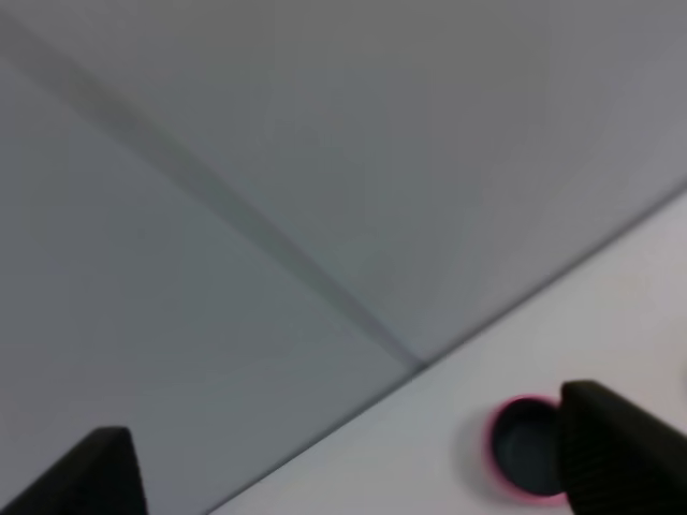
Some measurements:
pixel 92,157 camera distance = 33.6 centimeters
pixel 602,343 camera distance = 62.7 centimeters
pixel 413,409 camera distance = 67.7 centimeters
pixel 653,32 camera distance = 46.9 centimeters
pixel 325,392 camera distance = 62.0 centimeters
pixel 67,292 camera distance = 39.2 centimeters
